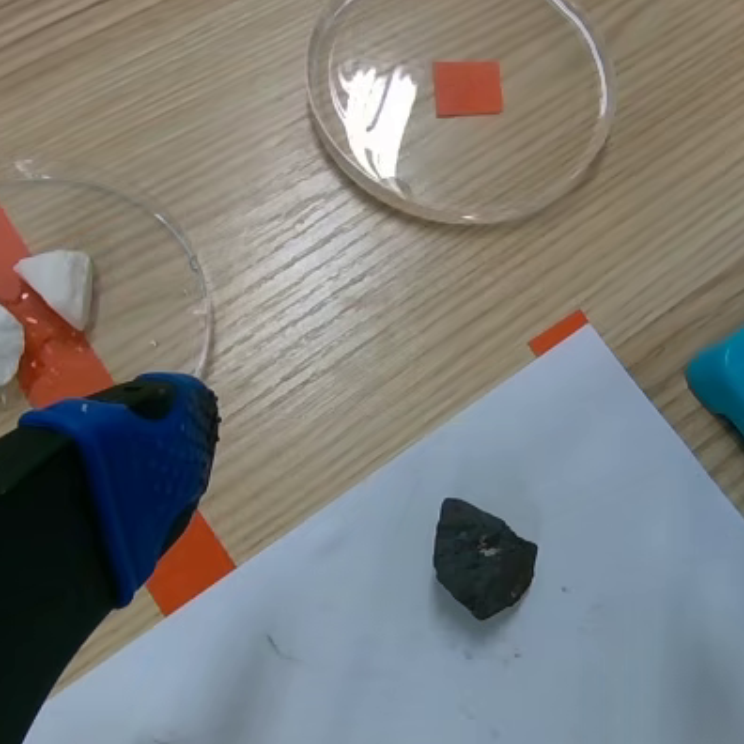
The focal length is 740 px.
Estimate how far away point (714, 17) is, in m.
0.24
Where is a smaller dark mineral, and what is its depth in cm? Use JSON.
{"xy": [481, 558], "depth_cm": 17.5}
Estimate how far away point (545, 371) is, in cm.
20.2
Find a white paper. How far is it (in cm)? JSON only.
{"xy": [664, 694], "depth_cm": 18.3}
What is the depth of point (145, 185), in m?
0.20
